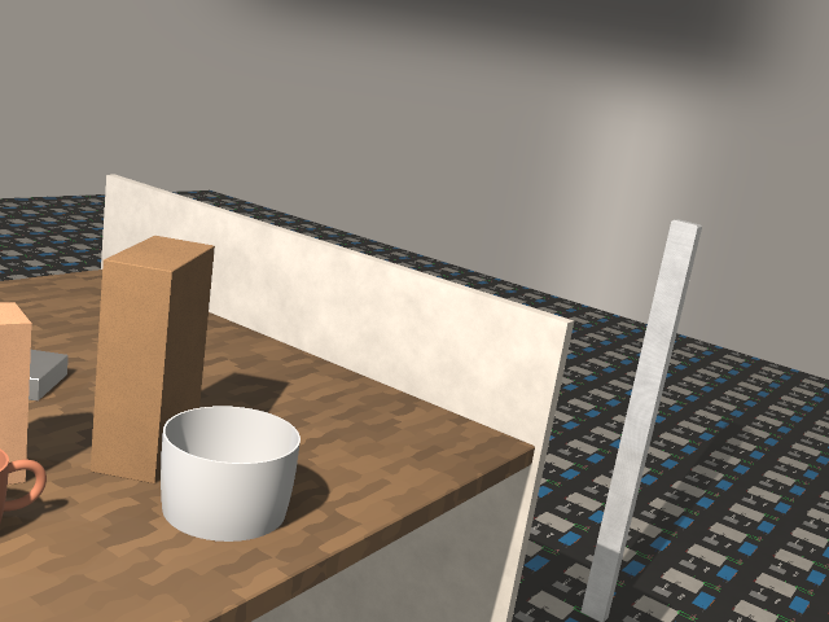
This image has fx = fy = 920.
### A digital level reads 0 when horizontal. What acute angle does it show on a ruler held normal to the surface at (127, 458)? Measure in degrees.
0

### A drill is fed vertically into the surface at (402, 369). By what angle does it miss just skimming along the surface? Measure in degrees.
0

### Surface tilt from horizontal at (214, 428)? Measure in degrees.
89

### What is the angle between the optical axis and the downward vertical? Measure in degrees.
74

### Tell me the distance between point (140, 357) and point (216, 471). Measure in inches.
7

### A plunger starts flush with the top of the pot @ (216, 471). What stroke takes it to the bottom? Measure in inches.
3

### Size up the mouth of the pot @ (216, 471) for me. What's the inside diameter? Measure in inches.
5

